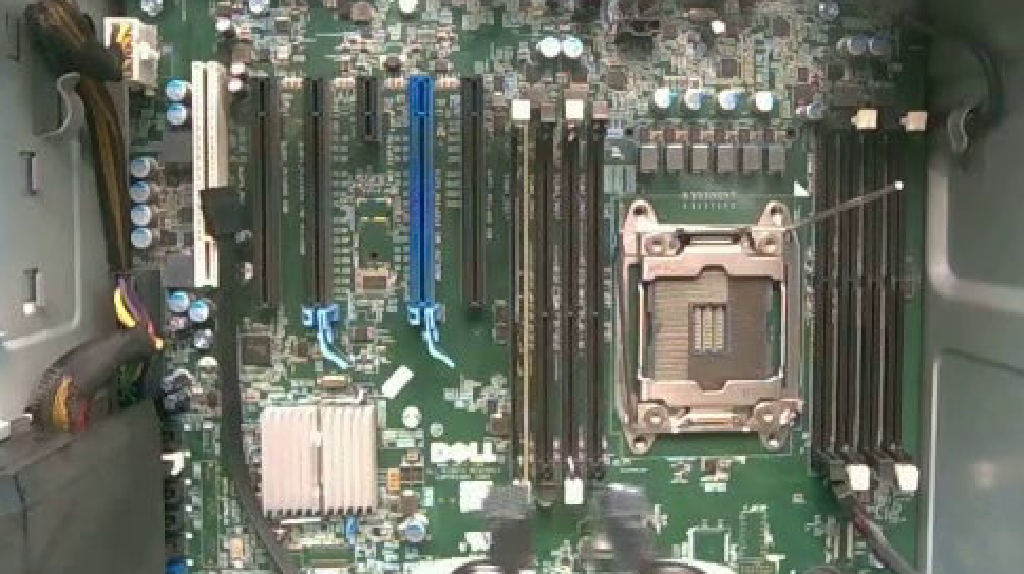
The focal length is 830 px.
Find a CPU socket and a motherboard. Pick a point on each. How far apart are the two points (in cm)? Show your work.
CPU socket: pixel (710, 292), depth ~ 34.1 cm
Motherboard: pixel (564, 258), depth ~ 33.8 cm
Offset in the image plane ~ 6.1 cm
Depth offset = 34.1 - 33.8 = 0.3 cm
Distance = sqrt(offset in the image plane**2 + depth offset**2) = sqrt(6.1**2 + 0.3**2) = 6.1 cm
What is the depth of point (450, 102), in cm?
33.6
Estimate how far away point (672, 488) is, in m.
0.346
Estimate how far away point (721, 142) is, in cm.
34.1
